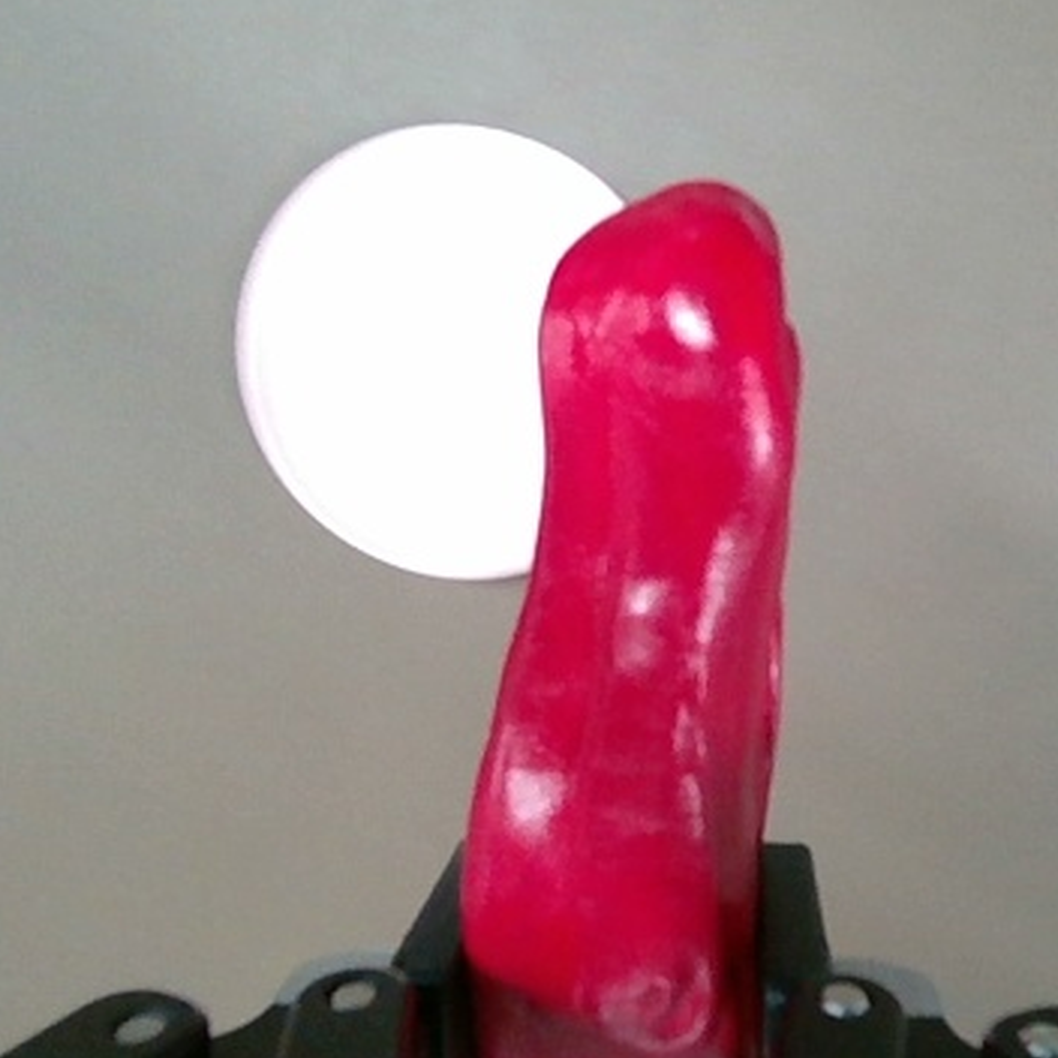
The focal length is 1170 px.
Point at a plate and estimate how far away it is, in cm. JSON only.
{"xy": [395, 353], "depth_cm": 53.4}
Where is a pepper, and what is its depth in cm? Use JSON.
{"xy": [650, 677], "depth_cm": 11.4}
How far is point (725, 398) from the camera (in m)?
0.11
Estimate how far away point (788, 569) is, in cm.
53.6
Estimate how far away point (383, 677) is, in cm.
56.3
